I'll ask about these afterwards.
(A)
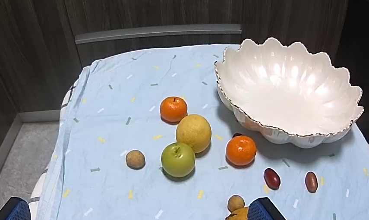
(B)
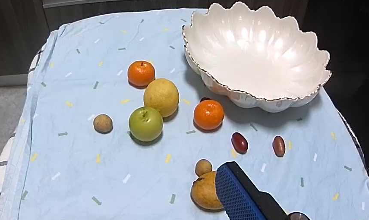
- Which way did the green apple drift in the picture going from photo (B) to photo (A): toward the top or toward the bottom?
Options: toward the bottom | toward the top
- toward the bottom
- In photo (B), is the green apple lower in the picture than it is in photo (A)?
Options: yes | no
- no
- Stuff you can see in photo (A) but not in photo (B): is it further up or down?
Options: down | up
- up
